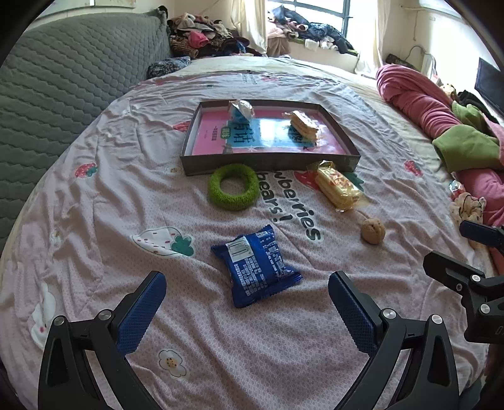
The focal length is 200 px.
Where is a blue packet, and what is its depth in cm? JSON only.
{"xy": [252, 258], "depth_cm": 18.6}
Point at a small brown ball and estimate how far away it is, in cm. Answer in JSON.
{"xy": [371, 229], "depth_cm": 20.3}
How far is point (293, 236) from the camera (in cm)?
22.1
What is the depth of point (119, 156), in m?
0.324
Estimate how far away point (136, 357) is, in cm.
12.9
